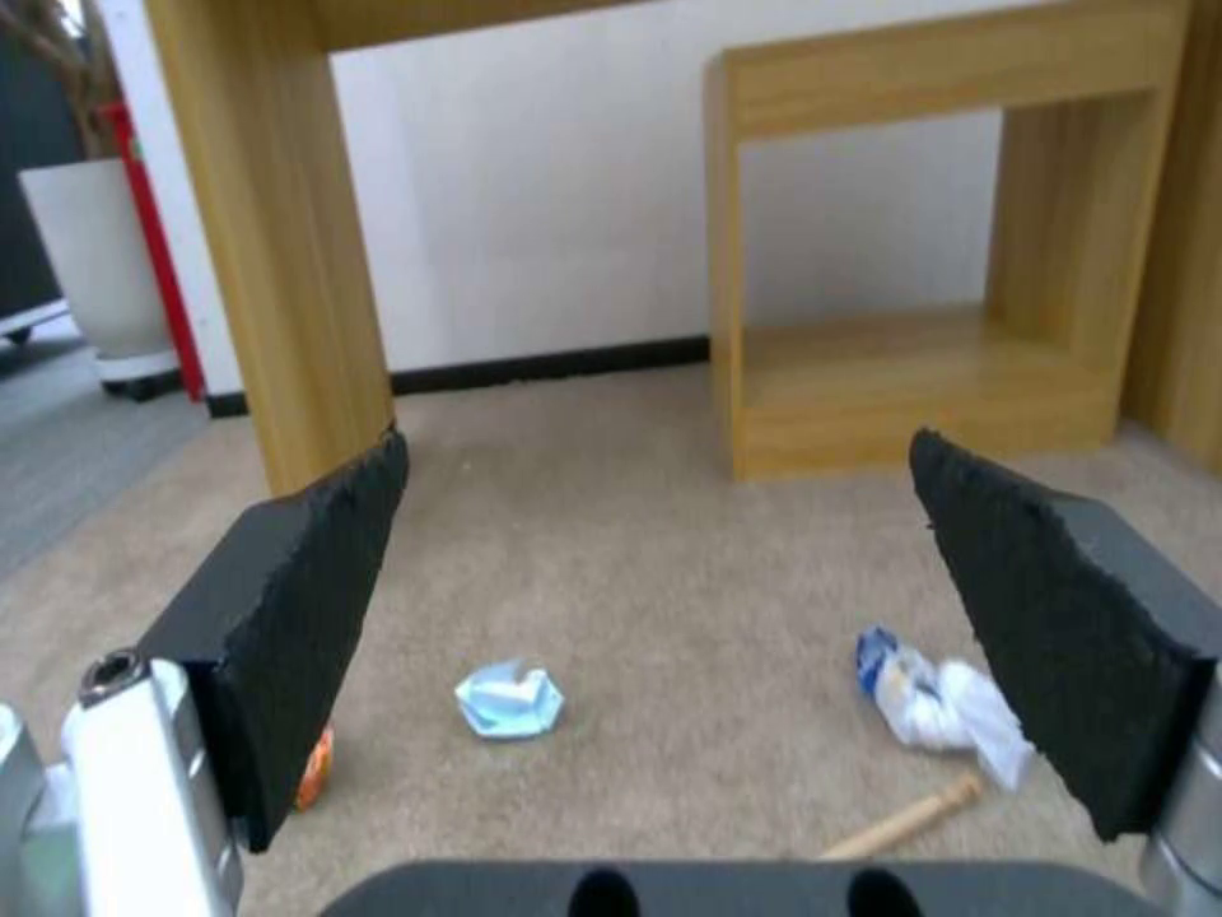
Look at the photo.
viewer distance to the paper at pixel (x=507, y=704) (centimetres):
66.7
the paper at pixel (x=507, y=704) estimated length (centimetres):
10.5
